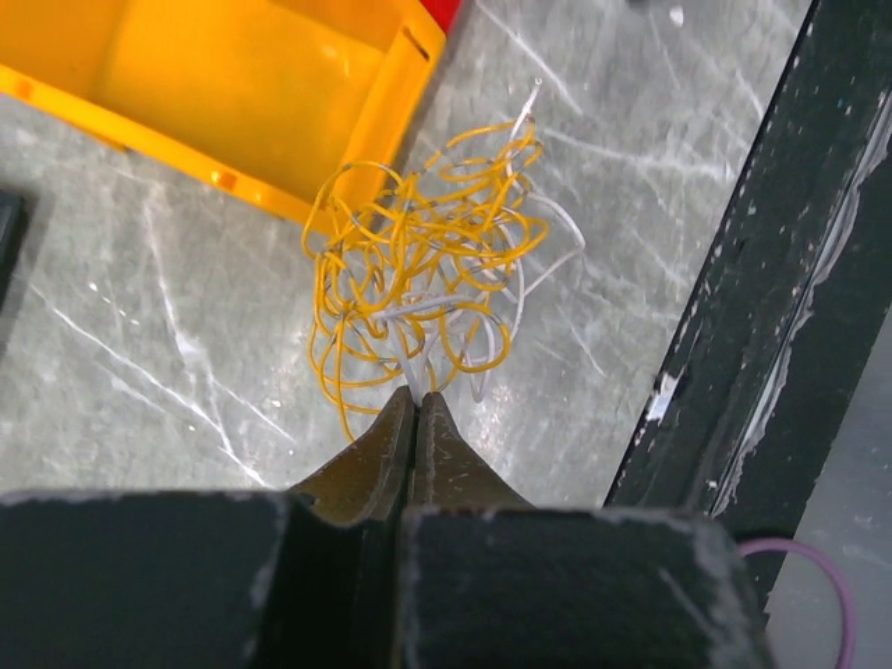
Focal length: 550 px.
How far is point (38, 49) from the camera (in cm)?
24.8
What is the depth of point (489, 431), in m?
0.324
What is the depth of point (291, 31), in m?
0.298
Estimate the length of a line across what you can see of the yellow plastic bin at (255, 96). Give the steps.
Real size ≈ 16.0 cm
Edges: (46, 110), (413, 110)
Size in pixels = 413 - 46 = 367 px
